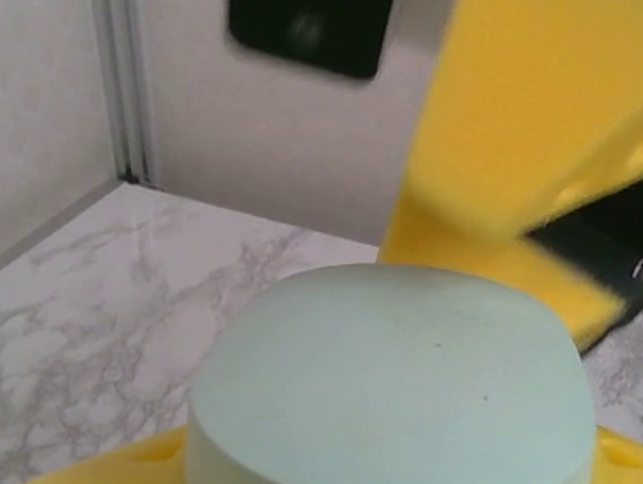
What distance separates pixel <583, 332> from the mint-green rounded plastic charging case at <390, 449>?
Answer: ~9.3 centimeters
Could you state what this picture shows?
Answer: The picture shows a close view of a rounded, pale green object between yellow parts, above a white and grey marbled surface.
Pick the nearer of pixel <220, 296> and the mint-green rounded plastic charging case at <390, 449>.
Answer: The mint-green rounded plastic charging case at <390, 449>
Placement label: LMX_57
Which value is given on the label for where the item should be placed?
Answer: The placement label gives the value LMX_57.
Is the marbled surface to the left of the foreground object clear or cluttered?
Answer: It is clear.
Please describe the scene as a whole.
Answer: A pale mint-green object with a smooth, rounded top fills the lower foreground, with yellow parts visible on either side of it. Behind it is a white surface with grey marble-like veining, bordered by pale walls. A large yellow piece with a dark section stands at the right, and a blurry dark object with rounded corners appears at the top.
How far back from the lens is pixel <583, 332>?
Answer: ~13.4 centimeters
